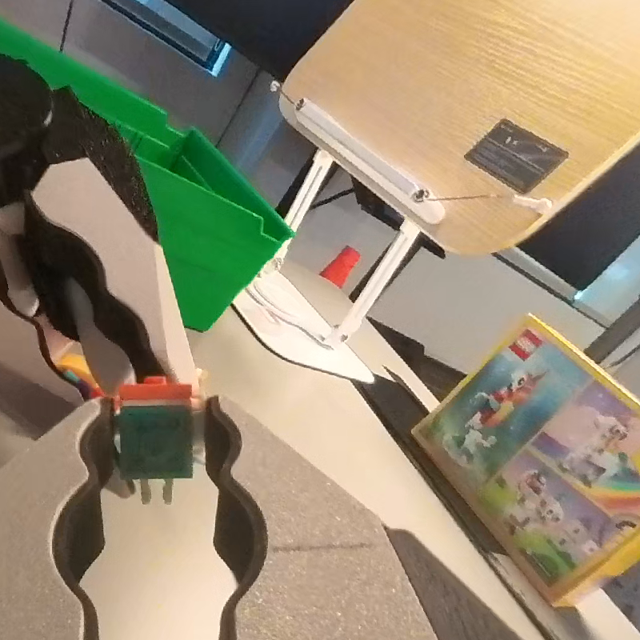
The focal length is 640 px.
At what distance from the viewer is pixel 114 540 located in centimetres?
25.9

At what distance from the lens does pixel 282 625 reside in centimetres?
7.5

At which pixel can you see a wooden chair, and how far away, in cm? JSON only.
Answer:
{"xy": [509, 67], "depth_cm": 64.0}

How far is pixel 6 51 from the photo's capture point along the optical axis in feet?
1.713

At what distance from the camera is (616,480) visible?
20.27 inches

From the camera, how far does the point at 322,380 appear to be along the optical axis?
0.613 meters

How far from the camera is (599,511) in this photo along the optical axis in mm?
513

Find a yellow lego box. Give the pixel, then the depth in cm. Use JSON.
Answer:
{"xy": [575, 458], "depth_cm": 53.9}

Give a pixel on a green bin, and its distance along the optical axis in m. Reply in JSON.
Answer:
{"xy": [202, 208], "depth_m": 0.449}

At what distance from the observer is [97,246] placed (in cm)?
18.3
